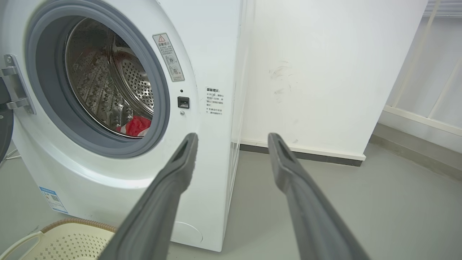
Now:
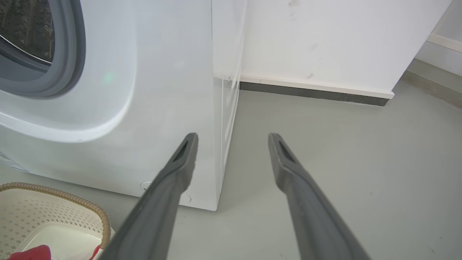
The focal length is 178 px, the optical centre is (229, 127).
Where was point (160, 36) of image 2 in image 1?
[209, 136]
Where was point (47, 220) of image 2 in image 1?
[81, 255]
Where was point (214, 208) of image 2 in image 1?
[219, 250]
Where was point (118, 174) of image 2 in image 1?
hidden
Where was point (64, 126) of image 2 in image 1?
[125, 177]
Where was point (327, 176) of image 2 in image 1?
hidden
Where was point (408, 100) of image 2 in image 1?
[380, 161]
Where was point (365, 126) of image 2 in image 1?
[344, 183]
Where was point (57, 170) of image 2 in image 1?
[99, 211]
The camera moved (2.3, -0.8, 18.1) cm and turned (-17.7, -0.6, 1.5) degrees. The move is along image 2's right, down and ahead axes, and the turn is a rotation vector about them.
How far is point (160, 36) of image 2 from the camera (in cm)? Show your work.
Match in image 1: (209, 136)
Lens distortion: small
With the camera's turn undone = (209, 136) rotated by (17.7, 0.6, -1.5) degrees = (210, 81)
Disparity in x = 210 − 160 = 50 px
Pixels from centre = 210 − 229 = -19 px
Depth = (focal length × move right − pixels from centre × move ahead) / disparity = (178 × 2.3 − (-19) × 18.1) / 50 = (409.4 − (-343.9)) / 50 = 753.3 / 50 = 15.1 cm
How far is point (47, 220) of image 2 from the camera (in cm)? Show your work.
Match in image 1: (81, 255)
Lens distortion: too large to triangulate
Depth ≈ 39.8 cm
